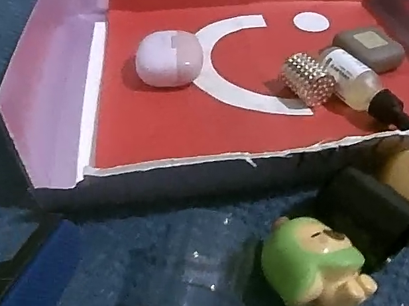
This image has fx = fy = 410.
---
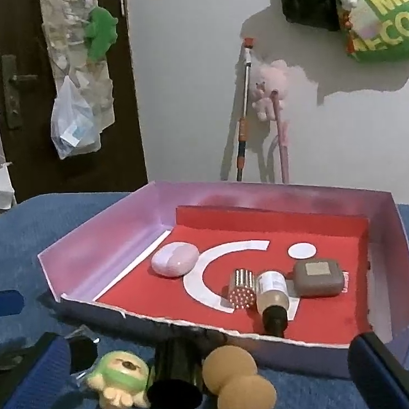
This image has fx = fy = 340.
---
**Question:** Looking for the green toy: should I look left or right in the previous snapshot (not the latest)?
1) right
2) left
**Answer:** 1

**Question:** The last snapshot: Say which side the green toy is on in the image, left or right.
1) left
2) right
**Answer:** 1

